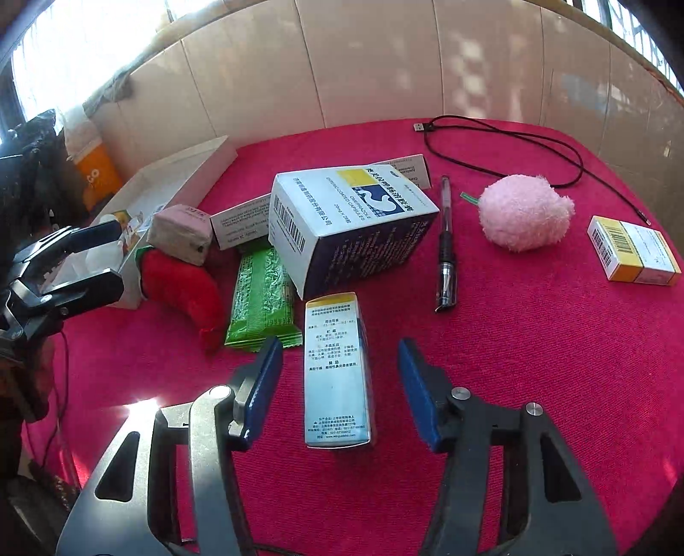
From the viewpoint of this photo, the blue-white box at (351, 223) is 115 millimetres away.
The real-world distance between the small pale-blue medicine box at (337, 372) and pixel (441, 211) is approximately 157 millimetres.
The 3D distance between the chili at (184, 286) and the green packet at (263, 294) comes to 61 millimetres.
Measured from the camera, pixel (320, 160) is 305 millimetres away.
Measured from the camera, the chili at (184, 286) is 167 millimetres away.
